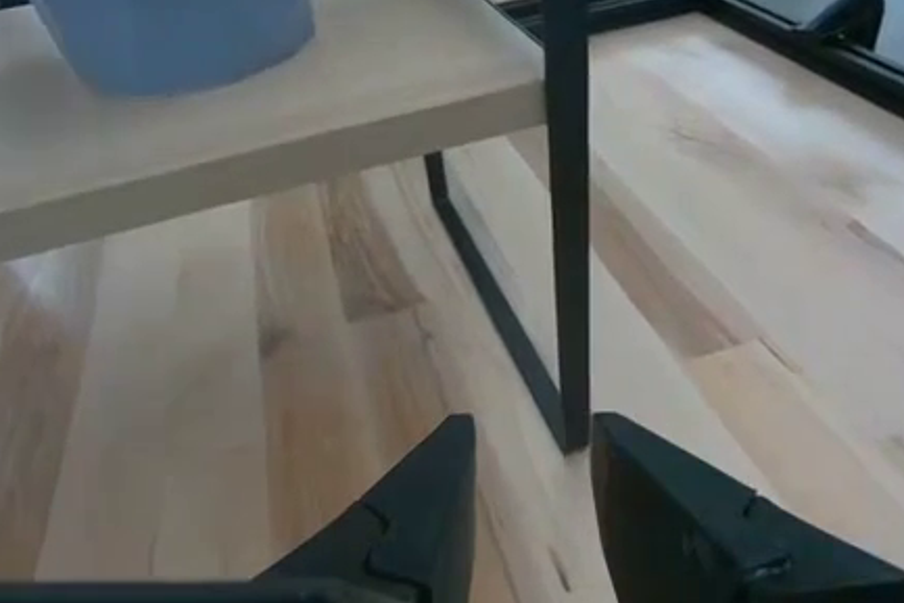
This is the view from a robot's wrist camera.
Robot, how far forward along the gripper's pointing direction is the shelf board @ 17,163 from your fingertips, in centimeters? About 7.2 centimeters.
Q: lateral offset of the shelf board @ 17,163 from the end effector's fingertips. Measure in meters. Probably 0.121 meters left.
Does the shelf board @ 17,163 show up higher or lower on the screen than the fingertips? The shelf board @ 17,163 is higher in the photo.
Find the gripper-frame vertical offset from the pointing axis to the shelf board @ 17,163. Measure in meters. You'd move 0.034 meters up.
